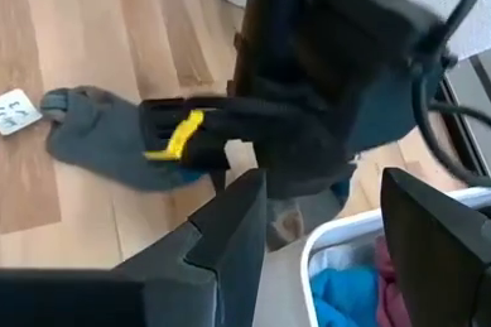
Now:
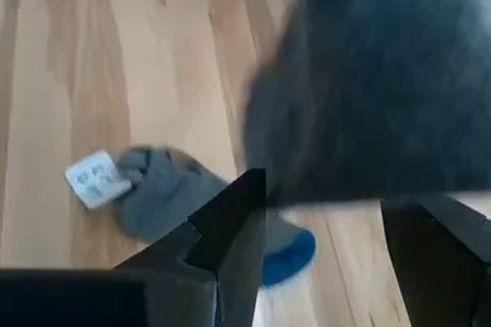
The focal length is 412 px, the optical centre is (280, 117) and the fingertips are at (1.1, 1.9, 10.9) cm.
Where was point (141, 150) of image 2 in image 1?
[60, 92]
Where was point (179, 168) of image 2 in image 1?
[96, 102]
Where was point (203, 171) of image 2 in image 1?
[116, 99]
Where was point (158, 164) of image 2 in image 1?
[76, 102]
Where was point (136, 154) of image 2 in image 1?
[56, 96]
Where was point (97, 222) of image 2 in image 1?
[16, 147]
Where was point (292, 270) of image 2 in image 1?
[192, 175]
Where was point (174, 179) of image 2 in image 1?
[93, 112]
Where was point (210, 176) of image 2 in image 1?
[122, 102]
